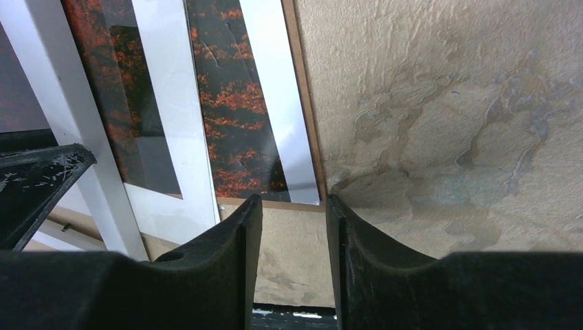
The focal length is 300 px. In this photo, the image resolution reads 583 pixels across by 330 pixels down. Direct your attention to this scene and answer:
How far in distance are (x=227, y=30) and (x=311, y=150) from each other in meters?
0.062

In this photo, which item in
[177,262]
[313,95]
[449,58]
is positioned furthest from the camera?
[313,95]

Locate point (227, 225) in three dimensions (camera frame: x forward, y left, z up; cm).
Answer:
(10.2, 2.4, -1.9)

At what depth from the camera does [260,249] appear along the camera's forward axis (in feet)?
0.636

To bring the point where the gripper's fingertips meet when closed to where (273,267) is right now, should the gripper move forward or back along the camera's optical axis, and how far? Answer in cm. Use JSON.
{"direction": "forward", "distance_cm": 5.1}

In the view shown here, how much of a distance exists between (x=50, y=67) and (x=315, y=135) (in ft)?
0.421

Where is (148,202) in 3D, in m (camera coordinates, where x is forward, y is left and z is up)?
(0.202, 0.101, -0.022)

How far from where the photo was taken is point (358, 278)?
0.070 metres

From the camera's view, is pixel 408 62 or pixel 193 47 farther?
pixel 193 47

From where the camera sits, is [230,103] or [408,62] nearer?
[408,62]

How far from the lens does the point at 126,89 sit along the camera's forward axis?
152 millimetres

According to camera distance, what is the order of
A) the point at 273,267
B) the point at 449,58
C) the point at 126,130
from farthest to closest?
1. the point at 273,267
2. the point at 126,130
3. the point at 449,58

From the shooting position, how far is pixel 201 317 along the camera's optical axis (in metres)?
0.060

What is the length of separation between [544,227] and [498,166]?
3.6cm

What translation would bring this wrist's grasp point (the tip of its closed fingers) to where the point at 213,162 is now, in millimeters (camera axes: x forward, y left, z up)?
(12, 44, 19)

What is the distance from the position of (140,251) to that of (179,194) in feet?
0.268

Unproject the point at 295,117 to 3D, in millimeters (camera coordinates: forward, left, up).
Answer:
(129, 1, 23)

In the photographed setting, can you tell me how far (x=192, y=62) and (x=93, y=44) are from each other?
0.055 meters

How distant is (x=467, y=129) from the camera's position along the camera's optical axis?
0.111 meters

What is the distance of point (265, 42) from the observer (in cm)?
11.6

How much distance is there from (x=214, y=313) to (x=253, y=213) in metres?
0.055

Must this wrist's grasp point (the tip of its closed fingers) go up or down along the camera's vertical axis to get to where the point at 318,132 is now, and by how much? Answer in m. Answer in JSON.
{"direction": "up", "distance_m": 0.032}

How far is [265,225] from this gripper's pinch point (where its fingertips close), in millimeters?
39

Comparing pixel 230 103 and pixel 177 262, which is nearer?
pixel 177 262

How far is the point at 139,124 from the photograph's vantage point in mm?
162

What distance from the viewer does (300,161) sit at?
0.464 ft

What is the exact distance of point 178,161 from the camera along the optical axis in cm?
17.0
